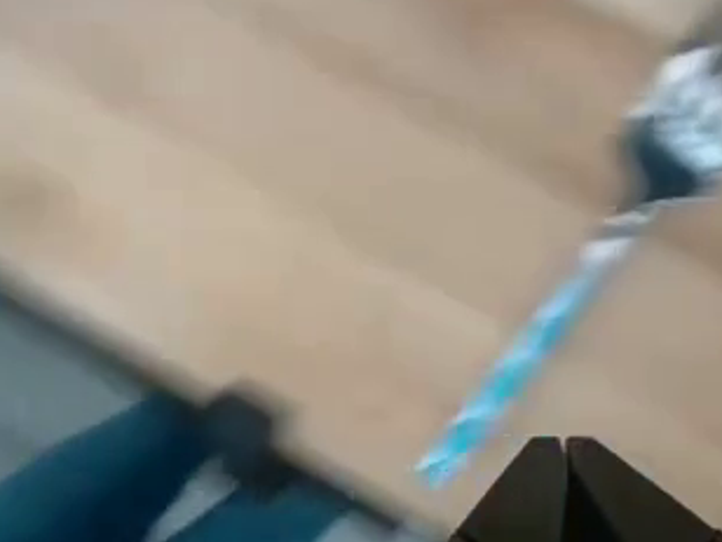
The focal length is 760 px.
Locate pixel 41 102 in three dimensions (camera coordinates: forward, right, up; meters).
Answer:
(0.265, -0.098, 0.052)

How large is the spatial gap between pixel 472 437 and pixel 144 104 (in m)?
0.142

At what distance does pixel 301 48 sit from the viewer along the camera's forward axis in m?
0.204

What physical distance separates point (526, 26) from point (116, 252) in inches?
6.81

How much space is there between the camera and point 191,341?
0.950ft

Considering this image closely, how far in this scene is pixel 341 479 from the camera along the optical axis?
289mm

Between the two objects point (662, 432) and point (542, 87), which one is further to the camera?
point (662, 432)

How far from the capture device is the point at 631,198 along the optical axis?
17.6 cm

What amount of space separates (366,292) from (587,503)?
158 millimetres

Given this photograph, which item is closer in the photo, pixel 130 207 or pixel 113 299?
pixel 130 207

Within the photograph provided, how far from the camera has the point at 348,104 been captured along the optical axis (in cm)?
20.5

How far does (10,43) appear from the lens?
258 mm

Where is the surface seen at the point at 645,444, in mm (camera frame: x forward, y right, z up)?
(208, 83, -51)

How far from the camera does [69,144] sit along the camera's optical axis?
0.881 feet

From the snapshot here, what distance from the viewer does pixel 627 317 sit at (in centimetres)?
19.2

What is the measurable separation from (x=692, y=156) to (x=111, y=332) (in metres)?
0.231

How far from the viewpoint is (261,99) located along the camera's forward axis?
0.720 feet

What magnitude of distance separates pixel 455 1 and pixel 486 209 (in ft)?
0.169

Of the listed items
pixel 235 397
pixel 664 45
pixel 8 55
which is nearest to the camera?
pixel 664 45

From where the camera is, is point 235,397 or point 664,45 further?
point 235,397

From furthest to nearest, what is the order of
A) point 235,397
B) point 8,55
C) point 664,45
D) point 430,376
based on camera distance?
point 235,397, point 8,55, point 430,376, point 664,45

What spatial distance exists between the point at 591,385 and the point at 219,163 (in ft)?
0.419

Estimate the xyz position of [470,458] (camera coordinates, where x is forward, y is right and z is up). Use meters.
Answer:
(0.247, 0.036, -0.063)
